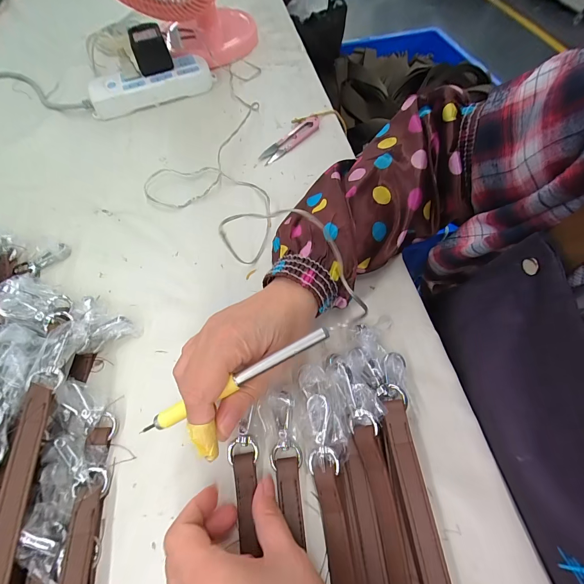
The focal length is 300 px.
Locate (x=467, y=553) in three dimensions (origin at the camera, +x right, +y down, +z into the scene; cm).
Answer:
(11.2, 16.7, 19.3)

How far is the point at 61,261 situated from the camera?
13.03 inches

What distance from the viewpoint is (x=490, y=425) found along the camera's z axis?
0.222 meters

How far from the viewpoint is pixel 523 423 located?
0.200 metres

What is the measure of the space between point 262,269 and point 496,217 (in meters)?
0.207

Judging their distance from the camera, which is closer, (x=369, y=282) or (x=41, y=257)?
(x=369, y=282)

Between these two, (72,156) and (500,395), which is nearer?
(500,395)

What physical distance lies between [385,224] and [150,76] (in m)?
0.445

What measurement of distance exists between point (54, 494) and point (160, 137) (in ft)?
1.400

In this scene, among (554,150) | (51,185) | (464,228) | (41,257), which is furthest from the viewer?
(51,185)

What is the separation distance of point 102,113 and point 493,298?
57.4 centimetres

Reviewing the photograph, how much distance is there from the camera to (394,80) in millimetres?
763

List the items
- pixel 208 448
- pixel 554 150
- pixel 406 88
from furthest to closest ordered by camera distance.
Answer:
1. pixel 406 88
2. pixel 554 150
3. pixel 208 448

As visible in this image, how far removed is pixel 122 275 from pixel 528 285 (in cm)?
36.0

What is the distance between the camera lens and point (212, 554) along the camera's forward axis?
16.0 centimetres

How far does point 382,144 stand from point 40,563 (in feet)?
1.326

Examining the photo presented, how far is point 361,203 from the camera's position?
0.263m

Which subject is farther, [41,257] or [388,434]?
[41,257]

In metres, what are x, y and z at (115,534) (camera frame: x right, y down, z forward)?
(-0.122, 0.168, 0.211)

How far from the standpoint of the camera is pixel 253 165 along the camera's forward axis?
1.284 ft

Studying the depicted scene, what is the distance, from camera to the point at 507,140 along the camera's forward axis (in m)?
0.231

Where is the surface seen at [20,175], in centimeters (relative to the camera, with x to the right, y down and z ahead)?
(-37.3, -16.0, 41.7)

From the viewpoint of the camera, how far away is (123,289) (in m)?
0.309
